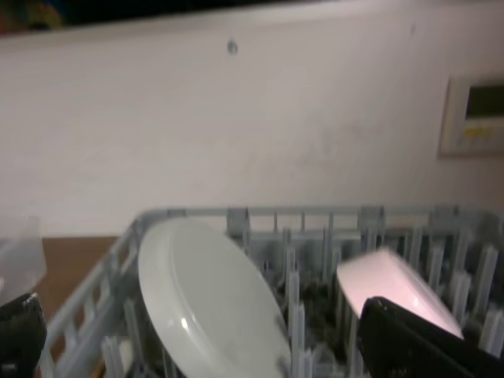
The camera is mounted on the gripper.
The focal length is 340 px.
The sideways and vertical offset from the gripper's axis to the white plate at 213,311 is 1 cm right and 13 cm down.
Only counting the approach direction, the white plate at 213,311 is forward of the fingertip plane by 13 cm.
